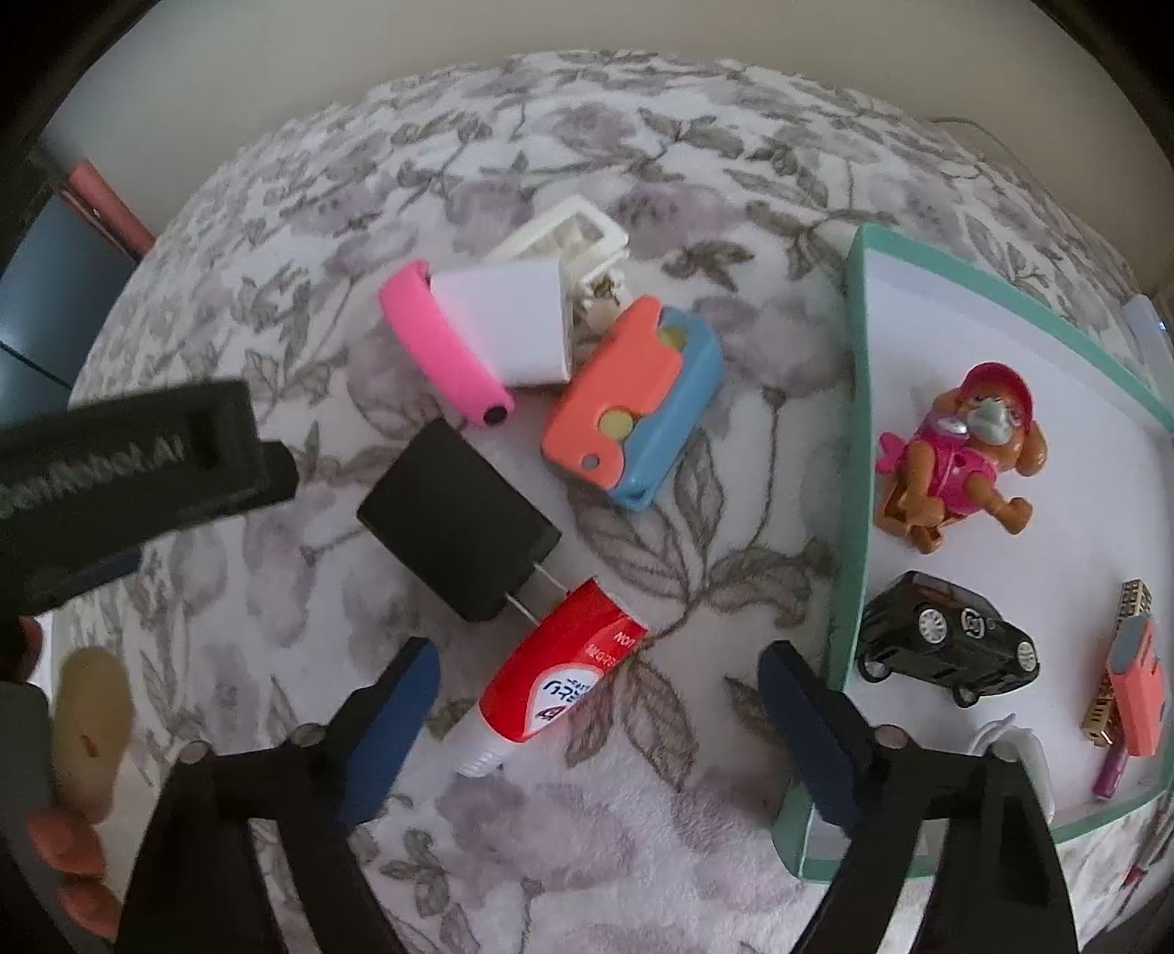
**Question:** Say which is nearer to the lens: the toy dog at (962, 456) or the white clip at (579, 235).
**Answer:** the toy dog

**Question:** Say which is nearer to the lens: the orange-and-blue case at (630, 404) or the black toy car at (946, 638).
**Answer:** the black toy car

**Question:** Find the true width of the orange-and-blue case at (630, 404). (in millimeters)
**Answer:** roughly 40 millimeters

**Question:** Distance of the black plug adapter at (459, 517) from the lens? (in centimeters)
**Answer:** roughly 12.4 centimeters

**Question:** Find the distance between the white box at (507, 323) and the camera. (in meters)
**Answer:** roughly 0.124 meters

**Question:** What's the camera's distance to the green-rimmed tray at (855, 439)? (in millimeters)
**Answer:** roughly 129 millimeters

